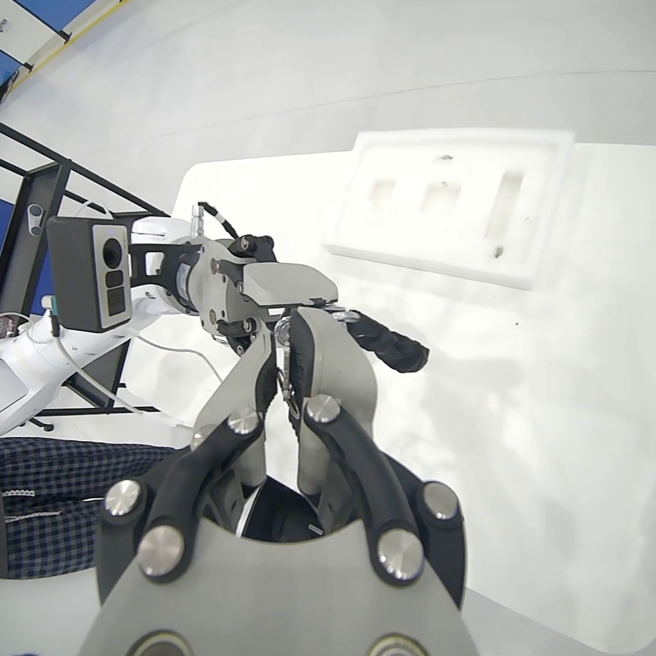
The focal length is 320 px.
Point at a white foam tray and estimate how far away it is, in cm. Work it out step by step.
Pixel: (460, 202)
Edge pixels: (351, 174), (555, 212)
Span in pixels = sqrt((555 - 351)^2 + (212 - 174)^2) = 208 px
True span ≈ 29.7 cm
Distance = focal length * true span / span in pixels = 320 * 29.7 / 208 = 45.7 cm
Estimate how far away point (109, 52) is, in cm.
262.2
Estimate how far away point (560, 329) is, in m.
0.38
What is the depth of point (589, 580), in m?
0.32
